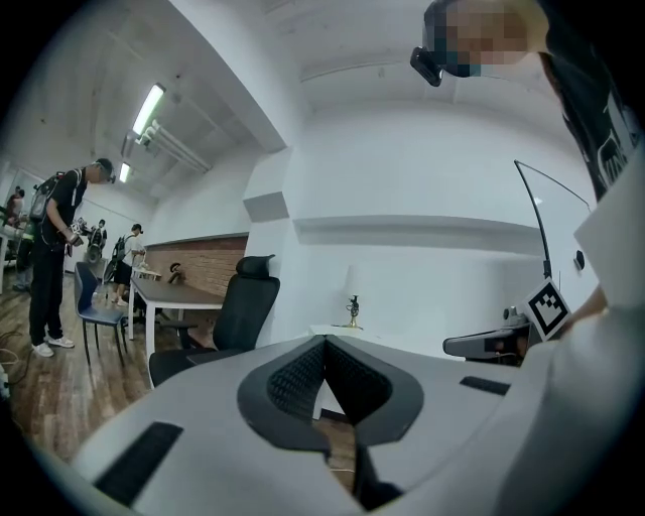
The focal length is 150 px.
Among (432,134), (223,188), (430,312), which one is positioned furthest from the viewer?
(223,188)

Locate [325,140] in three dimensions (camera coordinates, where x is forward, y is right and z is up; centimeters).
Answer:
(125.3, 2.9, 113.7)

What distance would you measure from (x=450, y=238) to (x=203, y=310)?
2.513 metres

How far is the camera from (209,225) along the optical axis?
162.6 cm

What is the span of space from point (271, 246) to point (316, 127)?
1.403 m

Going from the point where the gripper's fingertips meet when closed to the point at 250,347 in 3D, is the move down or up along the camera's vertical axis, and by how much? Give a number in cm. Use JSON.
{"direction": "down", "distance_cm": 43.4}

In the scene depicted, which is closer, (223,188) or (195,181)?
(223,188)

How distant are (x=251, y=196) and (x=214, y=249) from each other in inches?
40.29

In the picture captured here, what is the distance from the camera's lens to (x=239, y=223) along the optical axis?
141.5 centimetres

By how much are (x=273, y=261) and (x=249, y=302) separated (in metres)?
0.336

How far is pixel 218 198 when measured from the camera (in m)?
1.712

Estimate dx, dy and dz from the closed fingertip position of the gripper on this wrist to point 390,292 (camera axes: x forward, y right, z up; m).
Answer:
(0.818, 0.438, -0.172)

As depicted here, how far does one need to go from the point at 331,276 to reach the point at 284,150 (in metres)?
1.139

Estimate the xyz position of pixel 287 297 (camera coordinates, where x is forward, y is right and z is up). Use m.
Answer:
(1.083, -0.252, -0.292)

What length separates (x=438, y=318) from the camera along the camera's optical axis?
2.572ft

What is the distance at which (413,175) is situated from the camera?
0.892 m

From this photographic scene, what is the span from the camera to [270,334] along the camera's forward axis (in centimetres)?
91.2

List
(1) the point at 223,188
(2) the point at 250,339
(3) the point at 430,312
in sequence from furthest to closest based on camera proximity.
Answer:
(1) the point at 223,188, (3) the point at 430,312, (2) the point at 250,339

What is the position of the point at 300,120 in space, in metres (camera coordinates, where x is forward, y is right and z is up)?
(1.277, -0.224, 1.463)

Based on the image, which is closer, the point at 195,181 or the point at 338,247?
the point at 338,247

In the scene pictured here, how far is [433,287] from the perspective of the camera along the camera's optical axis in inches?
33.11

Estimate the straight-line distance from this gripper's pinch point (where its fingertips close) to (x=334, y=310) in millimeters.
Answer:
963

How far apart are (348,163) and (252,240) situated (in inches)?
39.21

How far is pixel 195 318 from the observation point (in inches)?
59.85

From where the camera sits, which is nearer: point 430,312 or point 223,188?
point 430,312

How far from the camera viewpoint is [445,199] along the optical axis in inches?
30.94

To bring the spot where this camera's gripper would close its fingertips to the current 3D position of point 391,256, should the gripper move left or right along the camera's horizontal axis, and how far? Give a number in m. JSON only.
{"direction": "right", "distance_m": 0.464}
